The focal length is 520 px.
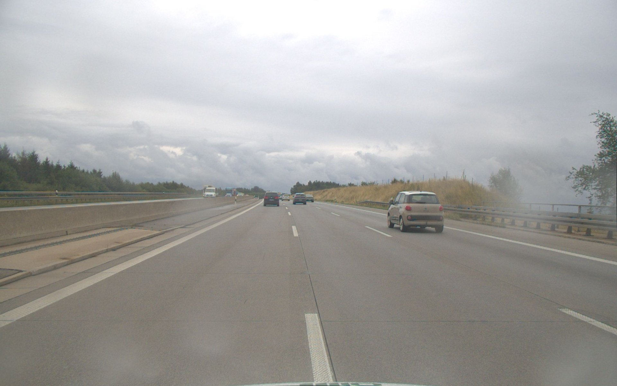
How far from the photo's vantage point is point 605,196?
224ft

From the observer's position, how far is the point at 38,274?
9450 mm

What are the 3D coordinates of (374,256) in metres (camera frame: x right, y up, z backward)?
(1.52, -1.58, -12.89)

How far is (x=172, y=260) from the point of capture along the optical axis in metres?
11.8

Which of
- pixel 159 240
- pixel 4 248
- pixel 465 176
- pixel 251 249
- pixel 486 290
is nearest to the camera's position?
pixel 486 290

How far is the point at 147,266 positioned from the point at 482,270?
275 inches

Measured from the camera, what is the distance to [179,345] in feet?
17.3

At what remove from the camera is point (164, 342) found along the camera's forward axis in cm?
540

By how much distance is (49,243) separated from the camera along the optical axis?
1386 cm

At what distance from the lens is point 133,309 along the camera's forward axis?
22.3ft

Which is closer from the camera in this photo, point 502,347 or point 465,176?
point 502,347

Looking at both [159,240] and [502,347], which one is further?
[159,240]

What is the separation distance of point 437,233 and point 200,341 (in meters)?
16.6

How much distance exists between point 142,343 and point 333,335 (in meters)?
1.98

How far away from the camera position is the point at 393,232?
69.4 ft

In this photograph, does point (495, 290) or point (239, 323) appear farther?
point (495, 290)

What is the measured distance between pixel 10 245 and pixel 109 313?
25.6 feet

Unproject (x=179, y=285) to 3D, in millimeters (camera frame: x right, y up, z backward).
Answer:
(-2244, -1511, -8659)

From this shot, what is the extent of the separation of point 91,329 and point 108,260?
629cm

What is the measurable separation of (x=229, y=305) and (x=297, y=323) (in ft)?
4.21

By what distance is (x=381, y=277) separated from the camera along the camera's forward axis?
9636 millimetres

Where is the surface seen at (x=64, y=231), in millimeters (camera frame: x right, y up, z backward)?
(-7584, -1215, -15799)

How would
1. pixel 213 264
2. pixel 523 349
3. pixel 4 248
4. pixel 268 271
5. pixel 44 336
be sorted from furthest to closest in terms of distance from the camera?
pixel 4 248 > pixel 213 264 > pixel 268 271 > pixel 44 336 > pixel 523 349
